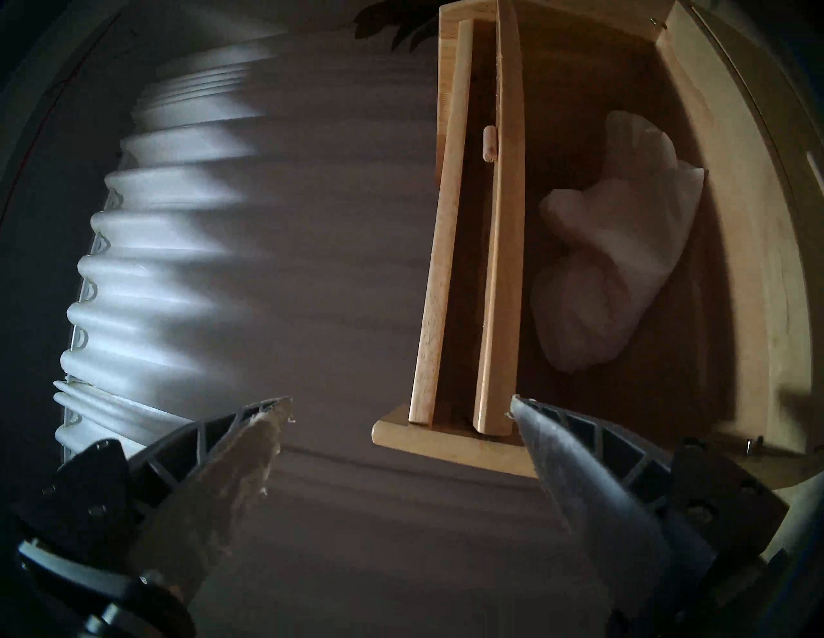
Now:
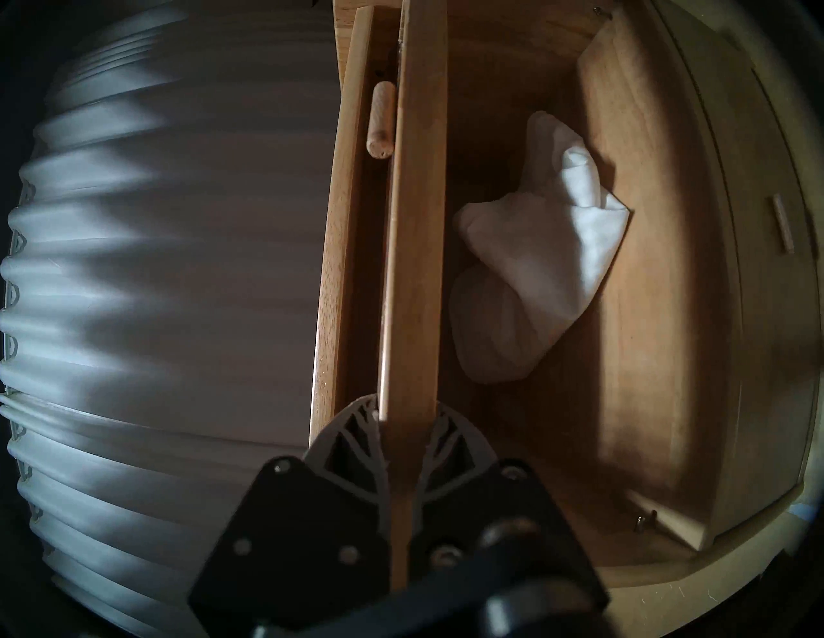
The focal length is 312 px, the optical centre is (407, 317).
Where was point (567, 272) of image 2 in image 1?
[656, 233]
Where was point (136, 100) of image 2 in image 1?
[229, 129]
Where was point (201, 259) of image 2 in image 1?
[283, 274]
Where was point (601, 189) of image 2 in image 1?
[678, 160]
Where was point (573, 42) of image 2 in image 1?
[637, 48]
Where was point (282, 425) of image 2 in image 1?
[344, 436]
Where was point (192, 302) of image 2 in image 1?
[272, 312]
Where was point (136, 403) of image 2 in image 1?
[206, 402]
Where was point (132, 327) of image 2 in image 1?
[212, 332]
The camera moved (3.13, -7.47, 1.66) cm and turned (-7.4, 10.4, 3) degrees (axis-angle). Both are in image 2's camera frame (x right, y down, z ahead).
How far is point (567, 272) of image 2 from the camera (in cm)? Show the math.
Match in image 1: (656, 233)
Lens distortion: too large to triangulate
Depth by eye ≈ 23.3 cm
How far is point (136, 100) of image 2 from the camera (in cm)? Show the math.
Match in image 1: (229, 129)
Lens distortion: too large to triangulate
Depth by eye ≈ 97.4 cm
